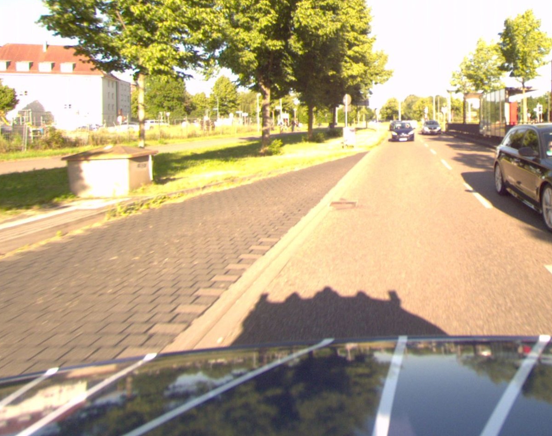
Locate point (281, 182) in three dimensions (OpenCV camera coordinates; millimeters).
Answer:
(242, -963, 11892)

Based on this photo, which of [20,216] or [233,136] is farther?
[233,136]

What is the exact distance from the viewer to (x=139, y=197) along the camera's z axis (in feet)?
30.2

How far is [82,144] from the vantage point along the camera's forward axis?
2574cm

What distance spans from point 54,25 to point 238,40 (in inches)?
331

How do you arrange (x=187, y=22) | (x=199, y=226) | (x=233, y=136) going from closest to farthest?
(x=199, y=226)
(x=187, y=22)
(x=233, y=136)

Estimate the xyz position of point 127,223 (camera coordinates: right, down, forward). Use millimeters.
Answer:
(-2189, -5, 7877)

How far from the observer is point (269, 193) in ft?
34.0

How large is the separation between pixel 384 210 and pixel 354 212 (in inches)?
24.6

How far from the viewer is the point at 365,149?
22.3m

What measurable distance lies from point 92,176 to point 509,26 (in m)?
16.9

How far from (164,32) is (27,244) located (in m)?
5.33

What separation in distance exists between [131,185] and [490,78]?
79.6ft

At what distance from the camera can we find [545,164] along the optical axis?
655 centimetres

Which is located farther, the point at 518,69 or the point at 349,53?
the point at 349,53

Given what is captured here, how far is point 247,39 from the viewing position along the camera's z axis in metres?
16.5

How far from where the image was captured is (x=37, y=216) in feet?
27.4

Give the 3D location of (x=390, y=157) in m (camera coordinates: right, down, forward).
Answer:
(4.94, -2.45, 17.61)

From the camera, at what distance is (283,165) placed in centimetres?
1512

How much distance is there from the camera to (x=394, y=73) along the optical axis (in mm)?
45077

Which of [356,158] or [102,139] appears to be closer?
[356,158]

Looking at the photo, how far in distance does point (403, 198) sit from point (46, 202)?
6926 mm

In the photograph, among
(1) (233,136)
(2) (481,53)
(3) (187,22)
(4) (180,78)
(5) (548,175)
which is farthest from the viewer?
(1) (233,136)
